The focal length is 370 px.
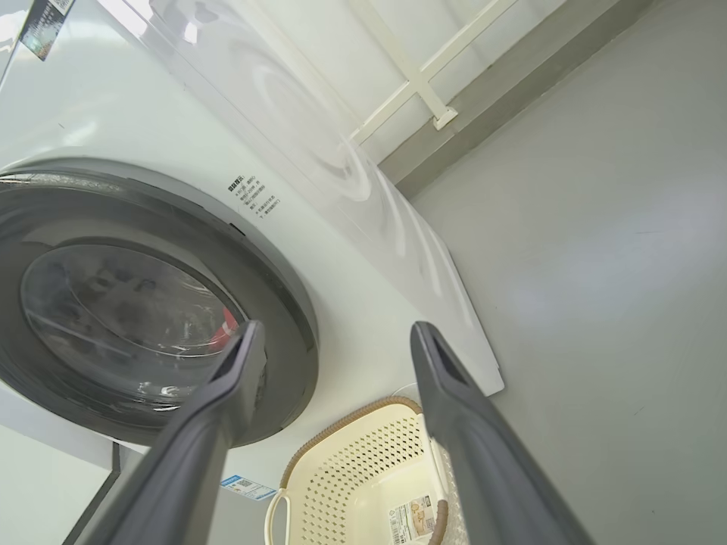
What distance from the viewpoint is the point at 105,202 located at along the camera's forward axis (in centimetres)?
31.6

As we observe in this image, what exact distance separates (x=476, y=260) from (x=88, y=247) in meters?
0.694

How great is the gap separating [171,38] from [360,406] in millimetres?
520

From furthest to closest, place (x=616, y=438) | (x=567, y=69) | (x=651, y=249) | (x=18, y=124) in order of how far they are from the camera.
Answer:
(x=567, y=69) → (x=651, y=249) → (x=616, y=438) → (x=18, y=124)

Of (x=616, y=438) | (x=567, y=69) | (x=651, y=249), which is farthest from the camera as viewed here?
(x=567, y=69)

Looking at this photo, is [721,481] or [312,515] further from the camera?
[312,515]

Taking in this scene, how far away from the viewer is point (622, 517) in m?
0.401

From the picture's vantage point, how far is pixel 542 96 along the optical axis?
3.255 ft

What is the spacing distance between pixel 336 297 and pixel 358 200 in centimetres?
14.3

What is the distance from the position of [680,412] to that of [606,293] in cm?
19.0

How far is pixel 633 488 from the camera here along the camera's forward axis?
410 millimetres

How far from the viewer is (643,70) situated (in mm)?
800

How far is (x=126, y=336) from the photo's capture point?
0.550 meters

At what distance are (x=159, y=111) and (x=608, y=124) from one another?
834 millimetres

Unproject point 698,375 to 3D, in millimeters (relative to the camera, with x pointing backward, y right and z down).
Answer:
(-430, 367, 113)

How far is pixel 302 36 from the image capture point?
38.50 inches

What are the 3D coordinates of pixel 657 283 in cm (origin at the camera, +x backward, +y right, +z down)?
(-52.5, 39.1, 1.5)

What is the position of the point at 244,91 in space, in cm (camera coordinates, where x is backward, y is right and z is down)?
(-40.4, -13.5, -20.6)

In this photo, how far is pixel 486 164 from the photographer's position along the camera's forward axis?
3.258ft

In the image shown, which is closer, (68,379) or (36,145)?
(36,145)

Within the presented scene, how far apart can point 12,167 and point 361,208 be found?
1.261 feet

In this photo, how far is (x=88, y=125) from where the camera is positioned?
30.7cm

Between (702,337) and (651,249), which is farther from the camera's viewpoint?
(651,249)
